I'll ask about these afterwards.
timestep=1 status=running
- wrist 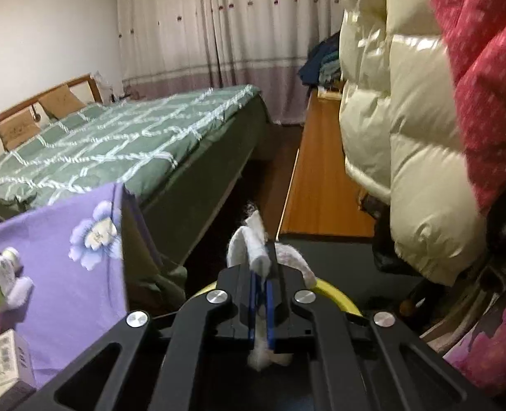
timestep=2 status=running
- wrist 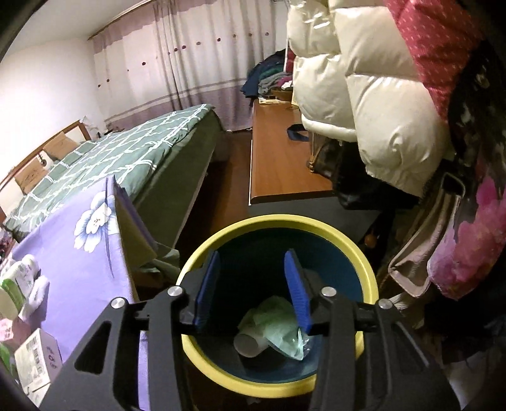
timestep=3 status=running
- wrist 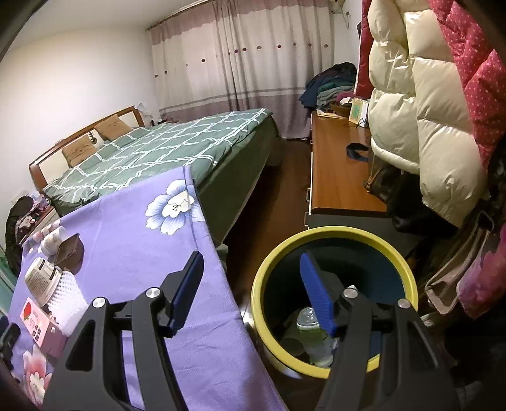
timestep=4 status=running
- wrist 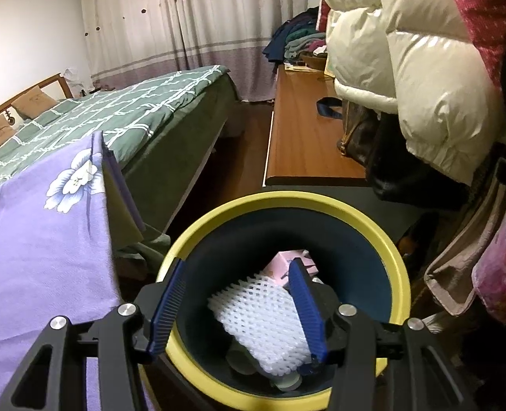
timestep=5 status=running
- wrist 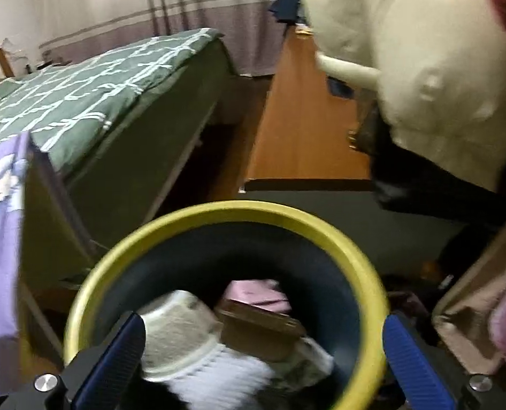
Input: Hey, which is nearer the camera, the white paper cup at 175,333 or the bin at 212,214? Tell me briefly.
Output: Looks like the white paper cup.
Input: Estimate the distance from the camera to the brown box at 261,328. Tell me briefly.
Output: Looks like 0.24 m.
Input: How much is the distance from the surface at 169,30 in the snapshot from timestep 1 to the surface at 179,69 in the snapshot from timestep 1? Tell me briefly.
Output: approx 0.55 m
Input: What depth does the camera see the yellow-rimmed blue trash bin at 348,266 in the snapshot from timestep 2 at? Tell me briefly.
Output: 0.22 m or so.
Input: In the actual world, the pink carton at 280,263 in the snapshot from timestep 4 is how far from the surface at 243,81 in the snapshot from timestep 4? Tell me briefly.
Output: Straight line: 2.69 m.
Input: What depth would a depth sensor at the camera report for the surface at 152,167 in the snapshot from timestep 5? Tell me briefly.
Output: 1.11 m or so.
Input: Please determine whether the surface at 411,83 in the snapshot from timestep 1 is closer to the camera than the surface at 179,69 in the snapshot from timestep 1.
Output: yes
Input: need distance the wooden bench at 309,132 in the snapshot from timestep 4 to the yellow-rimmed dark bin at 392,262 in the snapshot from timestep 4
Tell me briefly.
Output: 0.57 m or so.
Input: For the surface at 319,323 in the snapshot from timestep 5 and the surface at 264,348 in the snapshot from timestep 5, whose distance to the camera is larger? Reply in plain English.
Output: The surface at 319,323 in the snapshot from timestep 5, by depth.
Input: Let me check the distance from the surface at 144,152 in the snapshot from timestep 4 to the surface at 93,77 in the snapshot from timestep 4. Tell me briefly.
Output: Approximately 3.06 m.
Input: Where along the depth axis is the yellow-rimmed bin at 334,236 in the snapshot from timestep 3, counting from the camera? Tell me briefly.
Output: 0.30 m, roughly.
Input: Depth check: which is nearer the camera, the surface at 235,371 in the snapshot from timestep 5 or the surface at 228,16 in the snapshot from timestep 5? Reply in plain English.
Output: The surface at 235,371 in the snapshot from timestep 5, I think.
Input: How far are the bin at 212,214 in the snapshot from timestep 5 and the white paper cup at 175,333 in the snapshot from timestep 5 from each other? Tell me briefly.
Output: It comes to 0.11 m.
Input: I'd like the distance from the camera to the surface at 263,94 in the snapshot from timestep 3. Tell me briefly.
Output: Approximately 2.48 m.
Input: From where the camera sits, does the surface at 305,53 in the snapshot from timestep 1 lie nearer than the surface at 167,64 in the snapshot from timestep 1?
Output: yes
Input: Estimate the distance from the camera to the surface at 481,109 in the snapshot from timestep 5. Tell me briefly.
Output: Approximately 0.14 m.
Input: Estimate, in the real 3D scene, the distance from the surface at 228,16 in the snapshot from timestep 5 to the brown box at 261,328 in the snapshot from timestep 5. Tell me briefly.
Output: Approximately 2.80 m.
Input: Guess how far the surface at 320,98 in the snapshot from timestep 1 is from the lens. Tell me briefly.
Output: Roughly 1.55 m.
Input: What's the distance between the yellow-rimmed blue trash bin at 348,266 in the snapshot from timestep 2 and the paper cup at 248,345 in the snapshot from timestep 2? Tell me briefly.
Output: Approximately 0.23 m.
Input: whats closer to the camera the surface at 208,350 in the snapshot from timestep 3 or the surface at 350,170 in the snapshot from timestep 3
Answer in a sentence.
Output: The surface at 208,350 in the snapshot from timestep 3 is closer.
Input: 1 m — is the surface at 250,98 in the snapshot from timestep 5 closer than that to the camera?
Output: no
